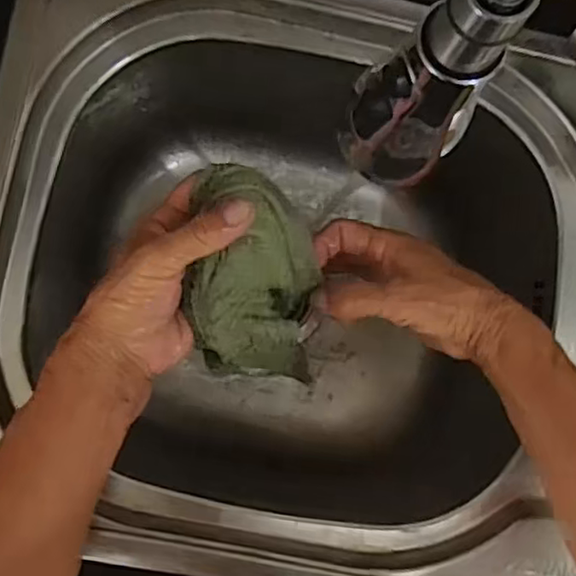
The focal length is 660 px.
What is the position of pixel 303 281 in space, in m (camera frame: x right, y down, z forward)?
(0.010, -0.004, 0.426)

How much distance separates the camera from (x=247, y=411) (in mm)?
590

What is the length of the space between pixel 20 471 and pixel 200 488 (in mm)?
288

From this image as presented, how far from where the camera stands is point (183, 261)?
35.5 centimetres

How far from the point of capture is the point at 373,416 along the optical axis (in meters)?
0.597

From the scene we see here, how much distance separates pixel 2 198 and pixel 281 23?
210 millimetres

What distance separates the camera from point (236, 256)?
0.367 metres

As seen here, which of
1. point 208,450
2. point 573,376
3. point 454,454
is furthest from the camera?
point 208,450

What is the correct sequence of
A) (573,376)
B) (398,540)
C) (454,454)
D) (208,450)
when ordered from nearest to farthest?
(573,376)
(398,540)
(454,454)
(208,450)

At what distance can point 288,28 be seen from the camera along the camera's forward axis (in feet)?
1.415

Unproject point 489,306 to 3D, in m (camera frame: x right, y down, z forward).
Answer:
(0.119, 0.011, 0.400)

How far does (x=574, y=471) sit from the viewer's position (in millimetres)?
358

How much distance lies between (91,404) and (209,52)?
252 mm

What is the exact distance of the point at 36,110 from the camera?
39.2cm

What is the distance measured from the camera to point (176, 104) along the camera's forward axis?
20.02 inches

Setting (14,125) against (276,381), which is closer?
(14,125)

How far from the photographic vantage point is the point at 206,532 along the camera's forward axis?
16.18 inches

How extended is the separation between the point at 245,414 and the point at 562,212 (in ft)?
1.010

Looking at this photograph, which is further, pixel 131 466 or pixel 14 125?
pixel 131 466

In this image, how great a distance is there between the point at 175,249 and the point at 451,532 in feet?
0.813

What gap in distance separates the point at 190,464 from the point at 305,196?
0.262 m

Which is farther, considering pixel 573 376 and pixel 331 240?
pixel 331 240

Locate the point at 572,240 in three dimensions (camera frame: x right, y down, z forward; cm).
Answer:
(18.7, -3.2, 44.6)
